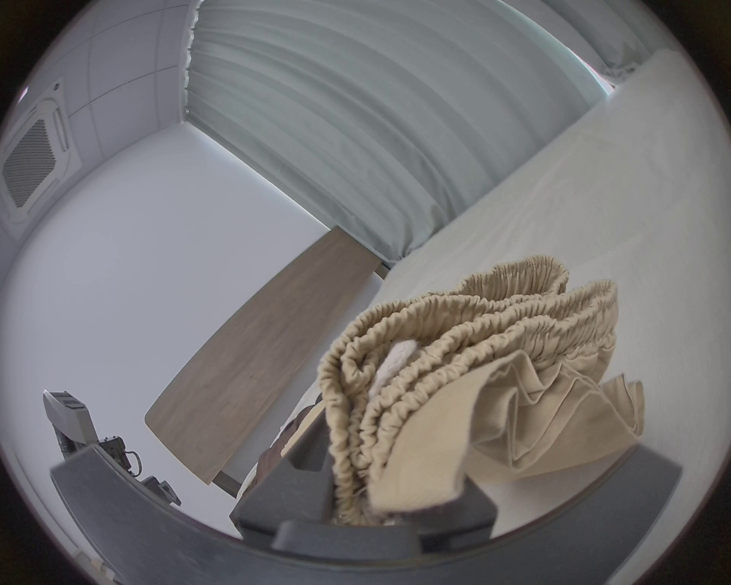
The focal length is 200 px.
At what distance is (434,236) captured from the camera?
943mm

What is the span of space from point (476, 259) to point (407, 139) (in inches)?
28.15

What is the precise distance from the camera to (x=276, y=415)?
28.52 inches

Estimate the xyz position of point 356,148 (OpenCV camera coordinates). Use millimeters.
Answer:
(-43, -735, 868)

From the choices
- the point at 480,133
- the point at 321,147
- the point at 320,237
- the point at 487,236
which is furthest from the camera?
the point at 320,237

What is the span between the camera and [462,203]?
0.823 metres

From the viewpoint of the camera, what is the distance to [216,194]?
1045 mm

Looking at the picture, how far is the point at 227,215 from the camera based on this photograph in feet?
3.395

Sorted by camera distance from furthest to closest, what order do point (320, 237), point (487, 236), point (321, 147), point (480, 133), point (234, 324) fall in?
point (320, 237) > point (321, 147) > point (234, 324) > point (480, 133) > point (487, 236)

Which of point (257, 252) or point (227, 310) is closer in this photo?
point (227, 310)

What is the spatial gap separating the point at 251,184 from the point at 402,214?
1.092m

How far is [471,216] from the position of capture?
677 millimetres

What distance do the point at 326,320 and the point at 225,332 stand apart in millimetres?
486

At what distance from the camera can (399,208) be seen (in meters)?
0.996

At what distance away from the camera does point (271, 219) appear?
1.163 metres

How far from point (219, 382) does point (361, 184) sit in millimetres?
1188

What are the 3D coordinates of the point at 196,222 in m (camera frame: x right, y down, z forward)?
(-1.018, -0.425, 0.929)

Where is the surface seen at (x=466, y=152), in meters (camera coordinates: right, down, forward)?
(0.428, -0.591, 0.660)

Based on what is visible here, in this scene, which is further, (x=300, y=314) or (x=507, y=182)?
(x=300, y=314)

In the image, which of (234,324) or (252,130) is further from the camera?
(252,130)

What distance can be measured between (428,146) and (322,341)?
1.027 meters

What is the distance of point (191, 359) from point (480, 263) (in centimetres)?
109.6

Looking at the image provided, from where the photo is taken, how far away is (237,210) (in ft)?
3.536
